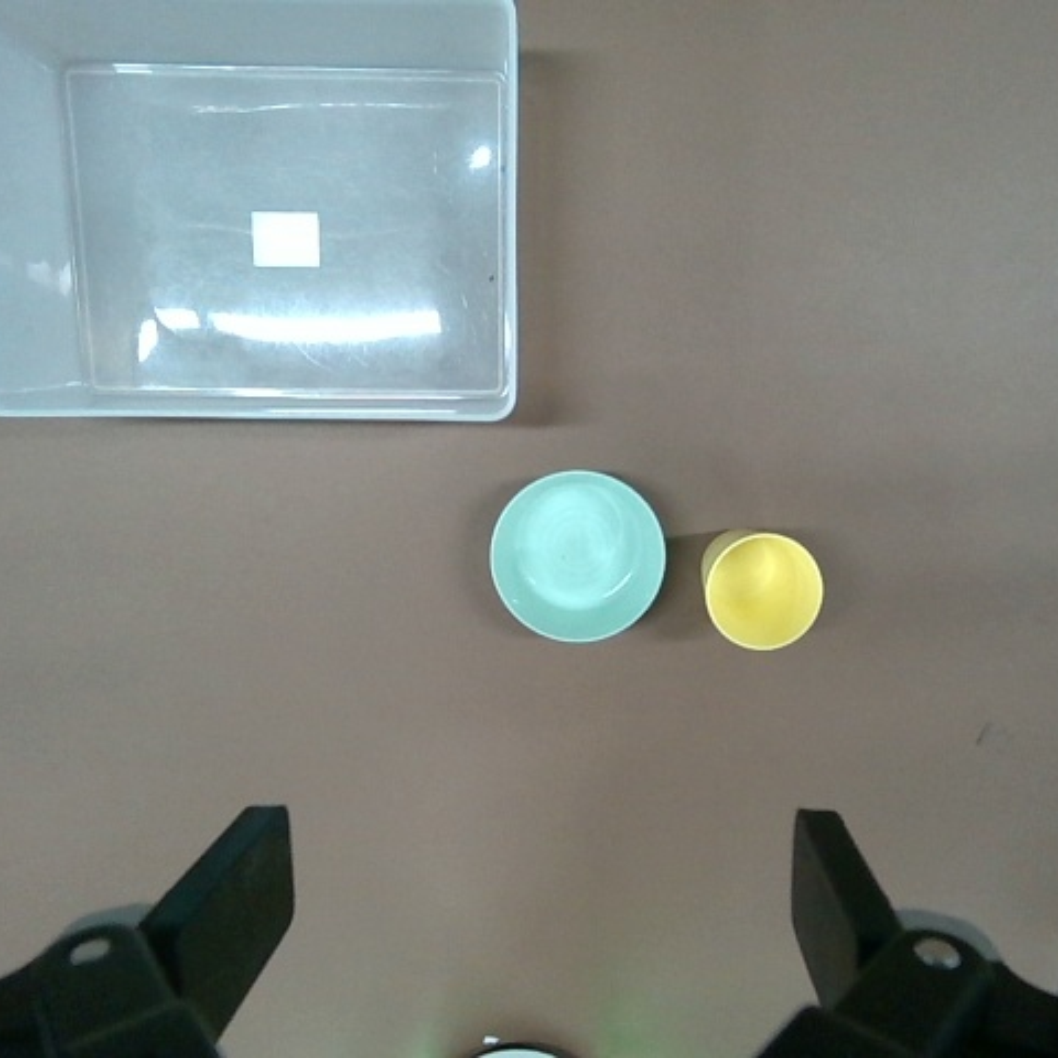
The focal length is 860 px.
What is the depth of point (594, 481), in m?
0.606
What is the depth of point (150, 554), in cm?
61.5
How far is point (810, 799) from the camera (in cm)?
66.6
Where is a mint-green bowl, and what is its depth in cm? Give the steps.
Location: (576, 541)
Edge pixels: (516, 495), (637, 616)
Size in the image = sqrt((637 - 516)**2 + (616 - 495)**2) = 171 px
Physical size ~ 12.2 cm
Depth = focal length * physical size / size in the image = 860 * 12.2 / 171 = 61.4 cm
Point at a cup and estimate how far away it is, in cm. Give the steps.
Location: (761, 583)
Edge pixels: (704, 590), (823, 590)
Size in the image = 823 - 704 = 119 px
Physical size ~ 7.8 cm
Depth = focal length * physical size / size in the image = 860 * 7.8 / 119 = 56.4 cm
